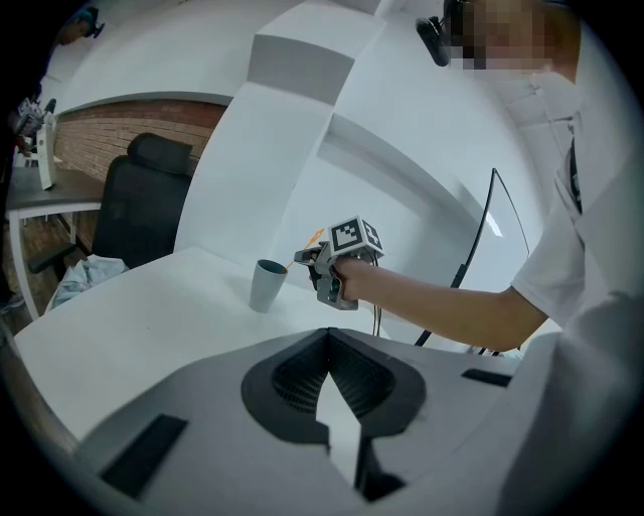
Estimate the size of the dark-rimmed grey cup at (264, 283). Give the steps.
Actual size ≈ 13.3 cm
Endpoints: (252, 308), (275, 262)
Apparent size = √((275 - 252)² + (308 - 262)²) = 51 px
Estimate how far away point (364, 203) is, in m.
0.751
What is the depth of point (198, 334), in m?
0.214
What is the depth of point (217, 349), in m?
0.211
